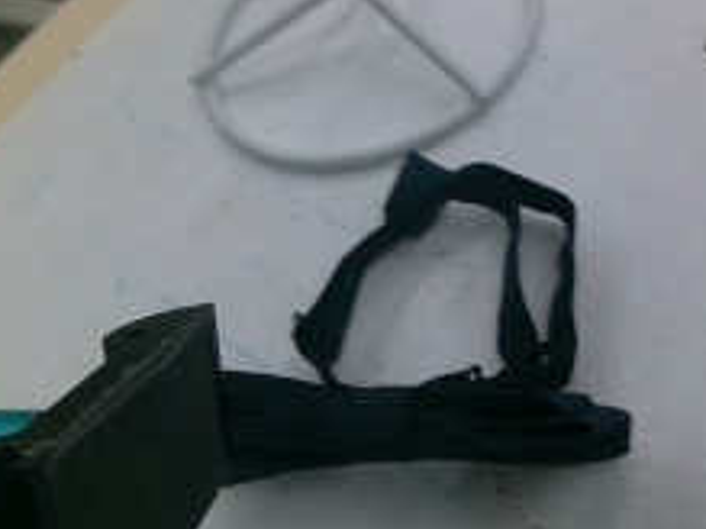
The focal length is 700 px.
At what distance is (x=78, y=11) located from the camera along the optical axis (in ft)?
1.260

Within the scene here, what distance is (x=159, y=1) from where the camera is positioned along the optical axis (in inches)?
13.22

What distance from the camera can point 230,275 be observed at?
0.809 ft

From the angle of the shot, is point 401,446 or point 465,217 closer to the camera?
point 401,446

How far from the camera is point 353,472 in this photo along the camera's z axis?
7.76 inches

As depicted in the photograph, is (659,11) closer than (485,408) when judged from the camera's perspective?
No

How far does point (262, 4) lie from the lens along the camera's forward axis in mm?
310

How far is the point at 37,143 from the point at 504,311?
21.8 cm

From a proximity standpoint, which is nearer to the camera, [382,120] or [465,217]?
[465,217]

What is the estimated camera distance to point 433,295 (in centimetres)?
21.6

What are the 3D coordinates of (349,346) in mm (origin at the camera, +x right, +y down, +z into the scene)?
(0, 25, 217)

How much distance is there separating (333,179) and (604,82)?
99 mm

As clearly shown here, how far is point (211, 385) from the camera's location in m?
0.093

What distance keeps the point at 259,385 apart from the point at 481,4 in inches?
6.74

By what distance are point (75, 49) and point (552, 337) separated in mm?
259

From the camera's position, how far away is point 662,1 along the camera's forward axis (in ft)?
0.786

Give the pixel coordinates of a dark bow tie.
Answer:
[452, 408]

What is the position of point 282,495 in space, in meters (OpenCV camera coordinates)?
(-0.020, 0.066, 0.202)
